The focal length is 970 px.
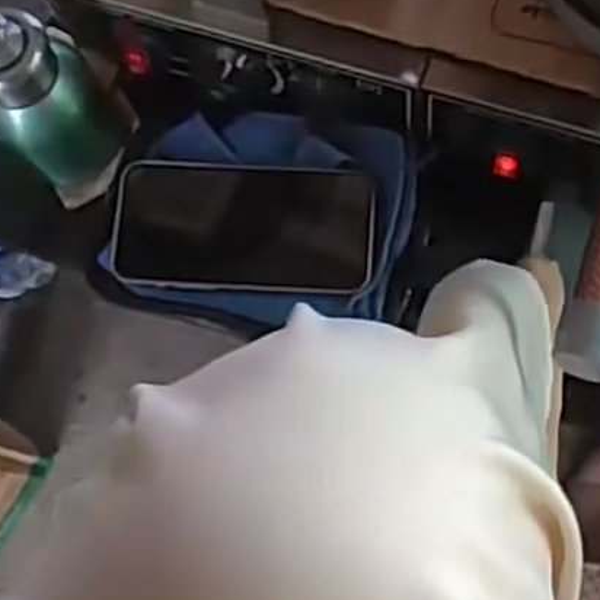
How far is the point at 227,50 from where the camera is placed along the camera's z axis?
0.596 metres

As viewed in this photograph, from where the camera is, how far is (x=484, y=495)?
25.1cm

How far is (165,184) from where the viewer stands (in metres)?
2.207

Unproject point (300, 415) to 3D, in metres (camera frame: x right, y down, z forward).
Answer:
(0.000, 0.028, 0.237)

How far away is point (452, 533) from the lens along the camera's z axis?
235 mm

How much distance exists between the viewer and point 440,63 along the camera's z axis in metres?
0.558

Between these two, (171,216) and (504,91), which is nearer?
(504,91)

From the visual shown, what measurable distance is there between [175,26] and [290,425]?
42.6 centimetres

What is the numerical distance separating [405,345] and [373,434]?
0.034 meters

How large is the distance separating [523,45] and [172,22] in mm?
217

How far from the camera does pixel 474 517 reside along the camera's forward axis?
245mm

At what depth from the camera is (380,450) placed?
236 millimetres

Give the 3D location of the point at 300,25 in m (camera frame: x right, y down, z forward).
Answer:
(0.001, -0.166, 0.576)

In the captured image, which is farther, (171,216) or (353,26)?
(171,216)

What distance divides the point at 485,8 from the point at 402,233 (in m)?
0.147

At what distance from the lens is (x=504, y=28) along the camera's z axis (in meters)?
0.549

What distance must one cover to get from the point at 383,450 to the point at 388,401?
1.3 cm

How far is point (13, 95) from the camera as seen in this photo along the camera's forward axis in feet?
1.887

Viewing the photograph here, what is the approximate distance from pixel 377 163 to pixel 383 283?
0.075 metres

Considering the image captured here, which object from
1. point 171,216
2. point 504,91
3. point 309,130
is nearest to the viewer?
point 504,91

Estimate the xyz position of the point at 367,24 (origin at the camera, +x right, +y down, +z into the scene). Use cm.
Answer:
(4.0, -16.3, 56.0)

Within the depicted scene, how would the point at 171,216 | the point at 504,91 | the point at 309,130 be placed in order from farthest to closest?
1. the point at 171,216
2. the point at 309,130
3. the point at 504,91
